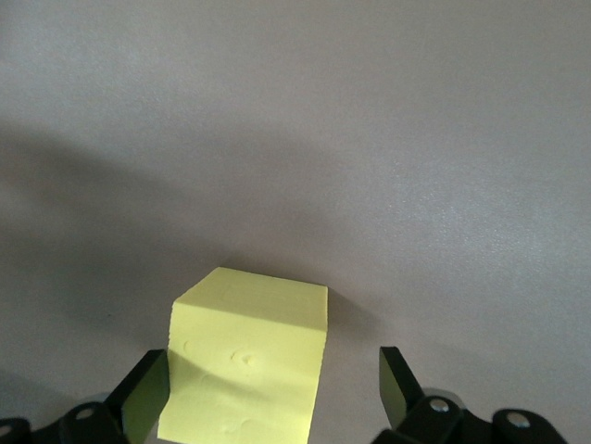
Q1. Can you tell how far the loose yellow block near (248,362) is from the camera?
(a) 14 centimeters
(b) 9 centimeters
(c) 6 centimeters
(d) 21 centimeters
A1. a

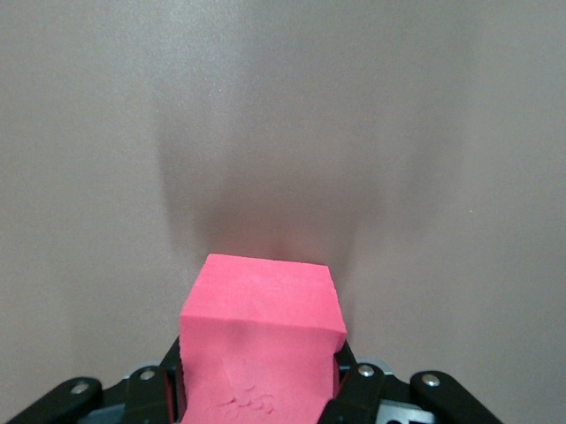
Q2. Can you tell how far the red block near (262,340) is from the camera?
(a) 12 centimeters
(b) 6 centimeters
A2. a

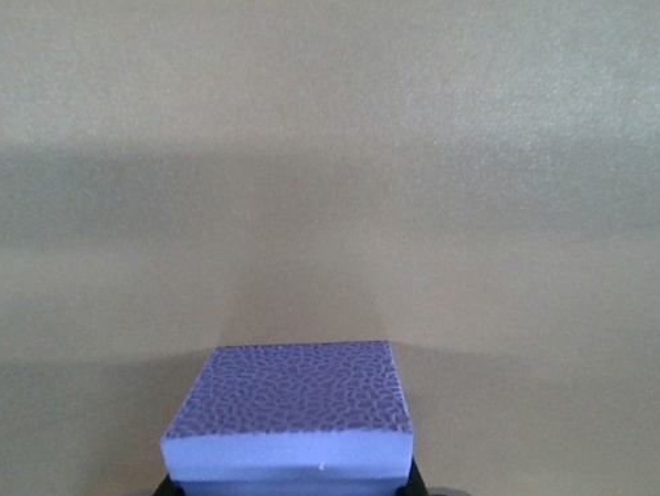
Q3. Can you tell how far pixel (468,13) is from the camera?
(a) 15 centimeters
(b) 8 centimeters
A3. a

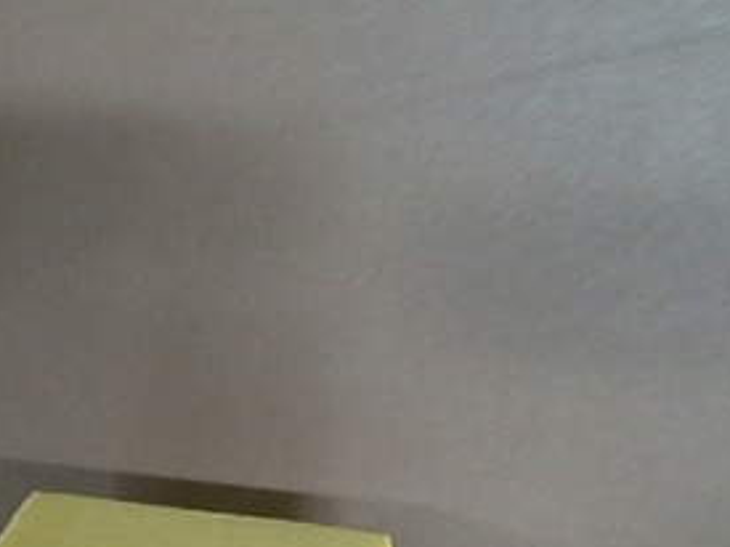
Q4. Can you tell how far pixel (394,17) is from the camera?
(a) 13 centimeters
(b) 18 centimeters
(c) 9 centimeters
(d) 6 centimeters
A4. b

